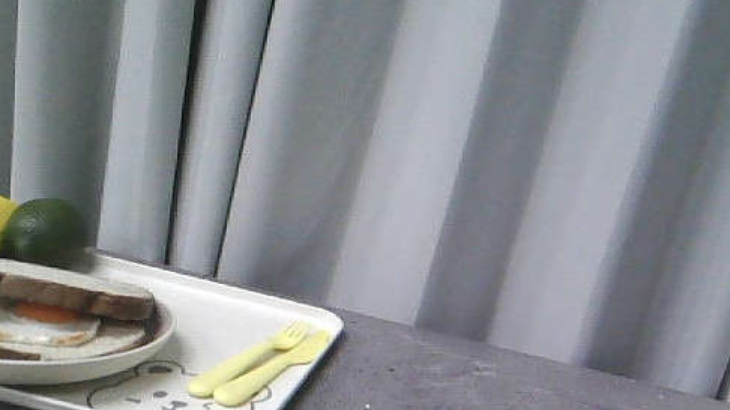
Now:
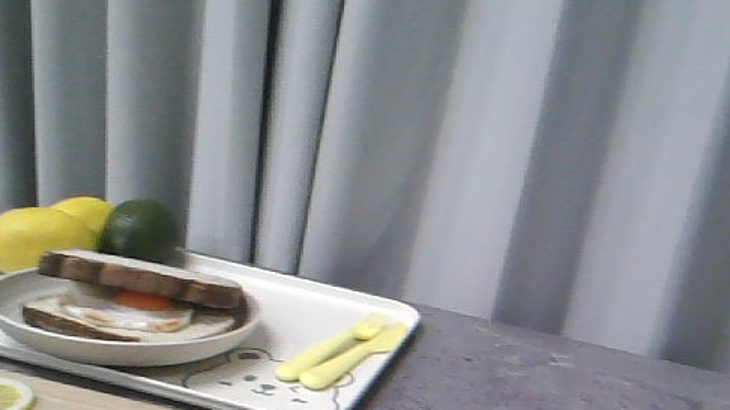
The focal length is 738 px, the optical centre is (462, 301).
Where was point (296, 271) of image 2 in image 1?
[215, 273]
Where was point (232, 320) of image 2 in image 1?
[142, 332]
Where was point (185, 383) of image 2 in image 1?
[89, 401]
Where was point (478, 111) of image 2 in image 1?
[404, 117]
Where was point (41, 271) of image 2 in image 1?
out of view
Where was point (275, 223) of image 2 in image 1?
[193, 224]
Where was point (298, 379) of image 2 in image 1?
[211, 394]
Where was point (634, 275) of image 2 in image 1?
[557, 283]
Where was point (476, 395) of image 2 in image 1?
[398, 408]
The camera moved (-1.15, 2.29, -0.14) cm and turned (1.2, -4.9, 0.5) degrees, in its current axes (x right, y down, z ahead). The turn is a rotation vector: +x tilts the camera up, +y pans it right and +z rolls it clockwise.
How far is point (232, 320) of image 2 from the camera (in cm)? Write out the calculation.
Same point in image 1: (142, 332)
Lens distortion: small
Without the rotation = (142, 332) rotated by (-1.2, 4.9, -0.5) degrees = (214, 349)
Parallax in y = 349 - 320 = 29 px
Pixels from centre = 349 - 301 = 48 px
Depth = (focal length × move down - pixels from centre × move ahead) / parallax = (738 × 2.29 - 48 × (-0.14)) / 29 = (1690.02 - (-6.72)) / 29 = 1696.74 / 29 = 58.5 cm
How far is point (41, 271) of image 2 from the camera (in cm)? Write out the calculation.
Same point in image 1: out of view, so can't triangulate
Estimated depth ≈ 54.9 cm
